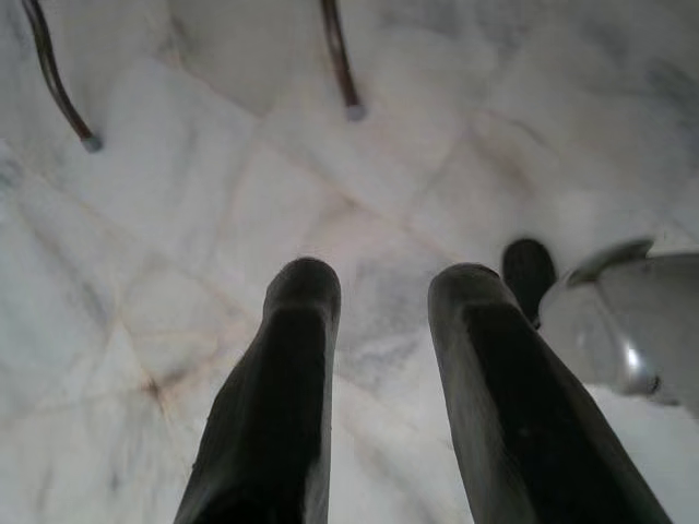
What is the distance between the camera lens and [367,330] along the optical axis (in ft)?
2.106

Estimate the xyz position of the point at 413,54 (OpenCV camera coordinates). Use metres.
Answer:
(0.081, -0.278, 0.594)

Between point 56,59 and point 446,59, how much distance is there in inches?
25.63

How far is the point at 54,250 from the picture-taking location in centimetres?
76.9

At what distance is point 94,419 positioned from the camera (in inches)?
30.75

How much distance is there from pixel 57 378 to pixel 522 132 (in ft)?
2.859

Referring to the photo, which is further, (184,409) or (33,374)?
(33,374)

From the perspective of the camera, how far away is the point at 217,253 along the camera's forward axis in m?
0.689

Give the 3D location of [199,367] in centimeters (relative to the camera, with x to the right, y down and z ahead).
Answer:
(-24.7, 17.1, 71.3)

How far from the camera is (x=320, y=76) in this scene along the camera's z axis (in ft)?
2.059

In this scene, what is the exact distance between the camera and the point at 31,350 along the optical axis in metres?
0.807

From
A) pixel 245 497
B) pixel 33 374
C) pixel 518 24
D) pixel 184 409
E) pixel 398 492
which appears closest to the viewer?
pixel 245 497

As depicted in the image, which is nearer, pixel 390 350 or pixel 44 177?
pixel 390 350

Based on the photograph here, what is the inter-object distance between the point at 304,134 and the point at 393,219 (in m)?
0.179

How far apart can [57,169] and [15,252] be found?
0.178m

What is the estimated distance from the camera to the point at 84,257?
0.753m

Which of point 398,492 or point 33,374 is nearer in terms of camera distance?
point 398,492

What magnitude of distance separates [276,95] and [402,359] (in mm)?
422

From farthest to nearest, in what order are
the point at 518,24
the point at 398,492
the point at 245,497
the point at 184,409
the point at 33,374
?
the point at 33,374
the point at 184,409
the point at 398,492
the point at 518,24
the point at 245,497

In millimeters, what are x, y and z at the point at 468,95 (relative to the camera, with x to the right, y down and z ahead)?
(152, -218, 584)

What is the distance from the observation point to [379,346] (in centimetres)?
64.0

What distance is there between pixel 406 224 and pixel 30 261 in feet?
2.207

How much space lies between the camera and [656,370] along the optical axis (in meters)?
0.218
